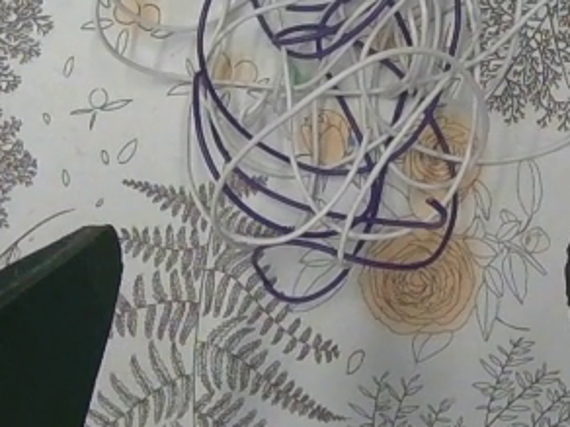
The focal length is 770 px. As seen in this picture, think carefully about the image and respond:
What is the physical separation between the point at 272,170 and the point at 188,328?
0.062 metres

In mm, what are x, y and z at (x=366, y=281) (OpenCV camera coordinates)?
(28, 23, 262)

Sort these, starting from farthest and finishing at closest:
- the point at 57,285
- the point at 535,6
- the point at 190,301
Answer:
the point at 190,301 → the point at 535,6 → the point at 57,285

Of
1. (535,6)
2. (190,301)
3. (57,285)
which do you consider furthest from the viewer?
(190,301)

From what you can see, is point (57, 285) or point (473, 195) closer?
point (57, 285)

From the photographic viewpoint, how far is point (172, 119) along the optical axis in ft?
0.867

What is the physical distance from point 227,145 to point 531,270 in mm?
112

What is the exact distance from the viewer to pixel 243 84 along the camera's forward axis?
25.9cm

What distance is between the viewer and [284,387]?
0.268m

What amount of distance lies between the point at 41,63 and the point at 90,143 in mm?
32

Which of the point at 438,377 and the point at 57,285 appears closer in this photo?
the point at 57,285

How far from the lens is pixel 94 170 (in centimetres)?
26.9

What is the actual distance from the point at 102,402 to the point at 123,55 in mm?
120

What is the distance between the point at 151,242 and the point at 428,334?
100 millimetres

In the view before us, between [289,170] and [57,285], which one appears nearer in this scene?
[57,285]

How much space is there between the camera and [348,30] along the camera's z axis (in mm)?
255

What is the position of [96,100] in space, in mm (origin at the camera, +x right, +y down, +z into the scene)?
(-64, -39, 267)

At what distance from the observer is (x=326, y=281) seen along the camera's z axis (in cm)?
26.4

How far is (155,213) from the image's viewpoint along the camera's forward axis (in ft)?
0.879

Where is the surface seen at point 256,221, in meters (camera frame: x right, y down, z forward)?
(-0.009, 0.002, 0.264)

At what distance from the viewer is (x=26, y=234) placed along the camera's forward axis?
274mm

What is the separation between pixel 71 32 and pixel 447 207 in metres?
0.142

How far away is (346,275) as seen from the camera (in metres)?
0.262
